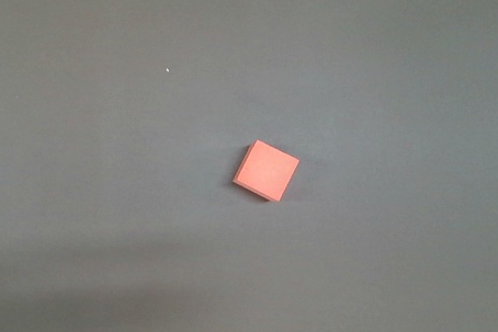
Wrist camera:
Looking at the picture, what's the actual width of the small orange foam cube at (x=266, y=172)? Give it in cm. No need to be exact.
7 cm wide.
